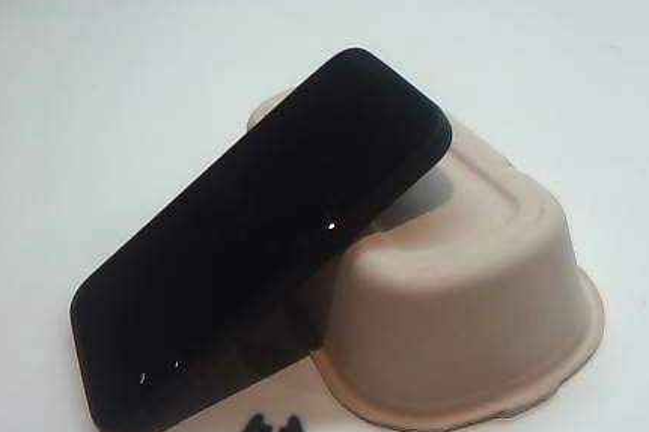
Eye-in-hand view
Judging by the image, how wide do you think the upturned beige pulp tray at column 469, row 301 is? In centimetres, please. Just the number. 8.8
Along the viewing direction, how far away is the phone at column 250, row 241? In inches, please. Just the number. 9.8
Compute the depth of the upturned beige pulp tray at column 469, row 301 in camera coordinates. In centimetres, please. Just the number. 22.2
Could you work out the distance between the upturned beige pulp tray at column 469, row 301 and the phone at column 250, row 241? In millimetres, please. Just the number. 80
